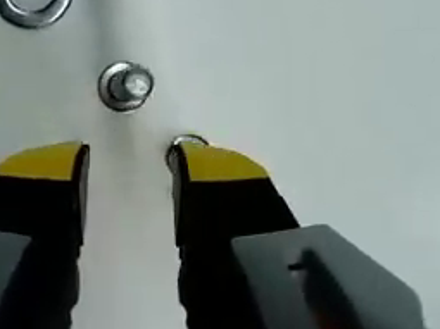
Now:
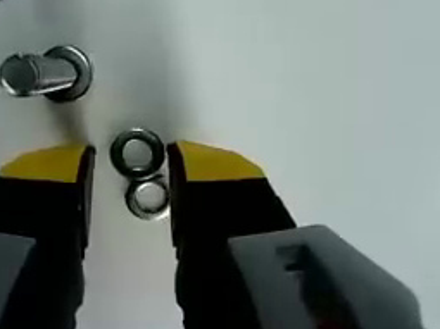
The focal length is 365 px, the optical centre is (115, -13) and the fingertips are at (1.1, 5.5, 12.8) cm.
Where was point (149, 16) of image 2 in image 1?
[182, 36]
